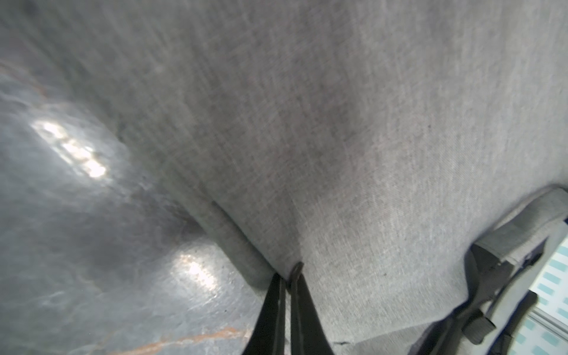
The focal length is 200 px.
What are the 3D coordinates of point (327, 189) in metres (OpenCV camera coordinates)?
(0.019, 0.007, 0.088)

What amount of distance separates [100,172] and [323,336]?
0.088m

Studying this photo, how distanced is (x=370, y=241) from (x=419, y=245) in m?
0.035

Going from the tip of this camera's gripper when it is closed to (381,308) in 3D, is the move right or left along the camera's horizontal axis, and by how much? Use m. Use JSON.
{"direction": "right", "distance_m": 0.062}

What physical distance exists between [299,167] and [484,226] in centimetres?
15.6

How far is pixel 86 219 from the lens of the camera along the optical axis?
0.225 feet

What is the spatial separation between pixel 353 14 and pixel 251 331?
6.22 inches

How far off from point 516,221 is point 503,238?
26mm

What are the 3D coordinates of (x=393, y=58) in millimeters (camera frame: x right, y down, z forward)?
(39, -38, 70)

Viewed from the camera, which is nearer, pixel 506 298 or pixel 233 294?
pixel 233 294

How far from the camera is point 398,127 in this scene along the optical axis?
80 millimetres

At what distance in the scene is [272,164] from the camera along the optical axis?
0.253 ft

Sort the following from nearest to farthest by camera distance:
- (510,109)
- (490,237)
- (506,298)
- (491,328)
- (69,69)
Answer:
(69,69) < (510,109) < (490,237) < (491,328) < (506,298)

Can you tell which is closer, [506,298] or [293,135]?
[293,135]

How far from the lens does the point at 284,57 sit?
2.51 inches

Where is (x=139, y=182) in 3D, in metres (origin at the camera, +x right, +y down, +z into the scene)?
(-0.053, 0.003, 0.072)

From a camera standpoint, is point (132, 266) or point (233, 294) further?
point (233, 294)

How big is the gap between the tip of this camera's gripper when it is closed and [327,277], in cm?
2.5

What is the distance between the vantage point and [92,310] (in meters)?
0.079

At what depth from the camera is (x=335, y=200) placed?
91 millimetres

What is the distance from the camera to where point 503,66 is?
0.086 metres

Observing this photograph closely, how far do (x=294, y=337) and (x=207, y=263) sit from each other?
0.163ft

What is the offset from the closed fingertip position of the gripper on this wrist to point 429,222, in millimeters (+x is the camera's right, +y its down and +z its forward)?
(80, -25, 14)

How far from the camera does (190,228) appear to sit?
86mm

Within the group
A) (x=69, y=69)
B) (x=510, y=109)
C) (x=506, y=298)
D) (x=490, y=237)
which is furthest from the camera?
(x=506, y=298)

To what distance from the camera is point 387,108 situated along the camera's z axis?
0.251 ft

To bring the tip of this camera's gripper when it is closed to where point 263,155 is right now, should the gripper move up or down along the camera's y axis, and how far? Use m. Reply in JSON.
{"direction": "up", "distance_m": 0.057}
